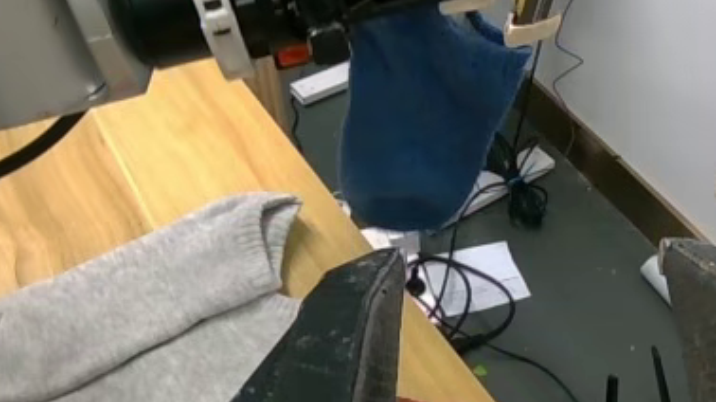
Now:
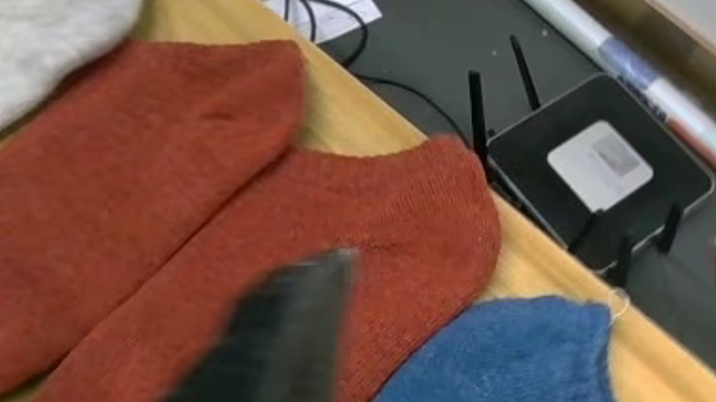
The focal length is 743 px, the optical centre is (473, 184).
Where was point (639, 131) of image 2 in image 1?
out of view
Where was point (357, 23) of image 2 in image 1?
[506, 299]
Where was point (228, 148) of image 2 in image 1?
out of view
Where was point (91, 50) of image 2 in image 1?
hidden
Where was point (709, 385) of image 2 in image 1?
out of view
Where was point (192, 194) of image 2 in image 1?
out of view
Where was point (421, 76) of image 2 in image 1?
[559, 361]
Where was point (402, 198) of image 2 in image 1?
out of view
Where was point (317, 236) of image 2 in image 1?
out of view
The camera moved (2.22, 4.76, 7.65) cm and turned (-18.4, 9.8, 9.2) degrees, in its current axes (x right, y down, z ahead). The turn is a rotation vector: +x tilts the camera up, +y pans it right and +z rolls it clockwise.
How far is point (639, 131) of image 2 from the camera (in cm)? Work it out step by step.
In image 1: out of view, so can't triangulate
Depth by eye ≈ 103.7 cm
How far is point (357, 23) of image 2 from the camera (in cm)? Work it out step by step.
In image 1: (506, 299)
Lens distortion: small
Without the rotation = (506, 299) rotated by (18.4, -9.8, -9.2) degrees = (376, 62)
Disparity in y = 62 - 23 = 39 px
Pixels from centre = 62 - 184 = -122 px
Depth = (focal length × move down - pixels from centre × move ahead) / disparity = (743 × 4.76 - (-122) × 7.65) / 39 = (3536.68 - (-933.3)) / 39 = 4469.98 / 39 = 114.6 cm
